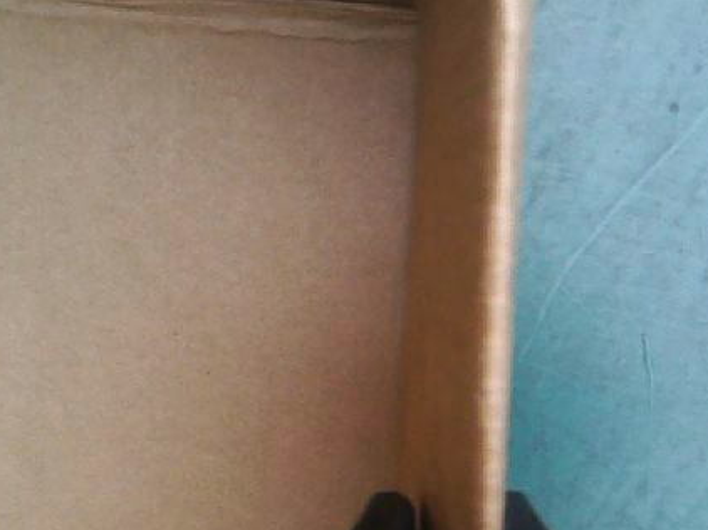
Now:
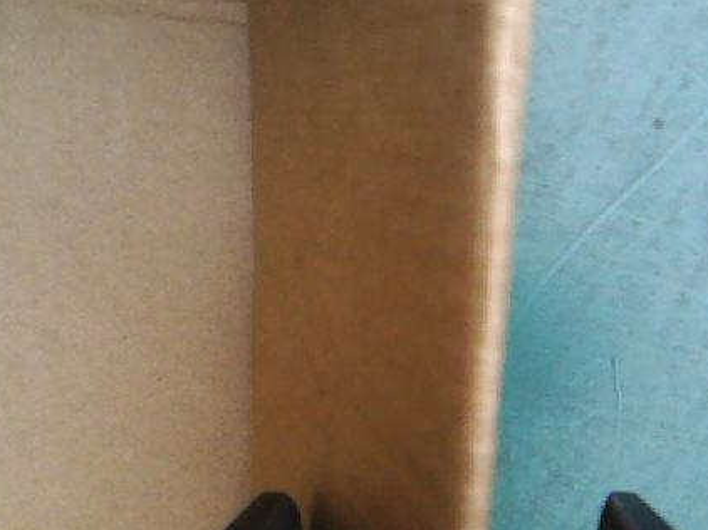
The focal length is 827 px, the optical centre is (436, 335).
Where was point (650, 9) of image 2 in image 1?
[659, 0]
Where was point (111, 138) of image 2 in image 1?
[157, 142]
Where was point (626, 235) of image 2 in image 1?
[649, 215]
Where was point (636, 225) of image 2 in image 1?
[658, 205]
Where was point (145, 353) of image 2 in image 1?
[190, 346]
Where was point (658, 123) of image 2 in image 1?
[674, 106]
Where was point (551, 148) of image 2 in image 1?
[571, 134]
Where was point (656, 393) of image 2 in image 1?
[688, 369]
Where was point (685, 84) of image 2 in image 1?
[697, 69]
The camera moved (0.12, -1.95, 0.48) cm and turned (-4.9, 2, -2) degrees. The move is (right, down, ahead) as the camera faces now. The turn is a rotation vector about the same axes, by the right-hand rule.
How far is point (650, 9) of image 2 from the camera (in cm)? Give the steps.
Match in image 1: (659, 0)
Lens distortion: small
Corrected for the turn = (659, 0) rotated by (4.9, -2, 2) degrees = (649, -74)
Disparity in y = -74 − 9 = -83 px
Pixels from centre = -74 − 335 = -409 px
Depth = (focal length × move down − pixels from centre × move ahead) / disparity = (827 × (-1.95) − (-409) × 0.48) / (-83) = (-1612.65 − (-196.32)) / (-83) = -1416.33 / (-83) = 17.1 cm
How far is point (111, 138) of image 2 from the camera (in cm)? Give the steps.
Match in image 1: (157, 142)
Lens distortion: small
Corrected for the turn = (157, 142) rotated by (4.9, -2, 2) degrees = (125, 52)
Disparity in y = 52 − 138 = -86 px
Pixels from centre = 52 − 335 = -283 px
Depth = (focal length × move down − pixels from centre × move ahead) / disparity = (827 × (-1.95) − (-283) × 0.48) / (-86) = (-1612.65 − (-135.84)) / (-86) = -1476.81 / (-86) = 17.2 cm
